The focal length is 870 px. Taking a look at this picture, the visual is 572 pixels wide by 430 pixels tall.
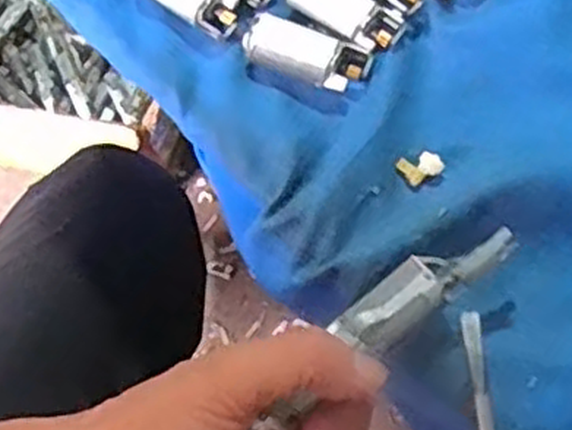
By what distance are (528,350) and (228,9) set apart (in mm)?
176

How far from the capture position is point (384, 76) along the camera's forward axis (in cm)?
34.5

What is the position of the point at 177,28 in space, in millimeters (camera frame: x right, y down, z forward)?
(-45, -77, 357)

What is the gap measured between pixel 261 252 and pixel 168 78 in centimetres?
8.0

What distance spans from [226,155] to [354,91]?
0.057 m

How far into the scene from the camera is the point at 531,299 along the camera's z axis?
1.069 ft

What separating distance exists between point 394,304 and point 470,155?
0.072m

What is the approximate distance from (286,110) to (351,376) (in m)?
0.113

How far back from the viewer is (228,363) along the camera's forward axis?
0.935 ft

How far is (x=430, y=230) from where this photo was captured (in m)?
0.320

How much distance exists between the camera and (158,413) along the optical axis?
0.927 ft

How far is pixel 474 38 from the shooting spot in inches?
13.86

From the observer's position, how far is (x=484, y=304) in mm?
325

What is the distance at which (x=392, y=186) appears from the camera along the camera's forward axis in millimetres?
338

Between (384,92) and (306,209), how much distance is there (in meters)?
0.057

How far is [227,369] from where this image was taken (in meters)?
0.284

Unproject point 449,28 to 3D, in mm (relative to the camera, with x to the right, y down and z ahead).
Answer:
(65, -75, 352)

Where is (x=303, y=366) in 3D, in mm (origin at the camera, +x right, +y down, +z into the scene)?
(6, 50, 284)
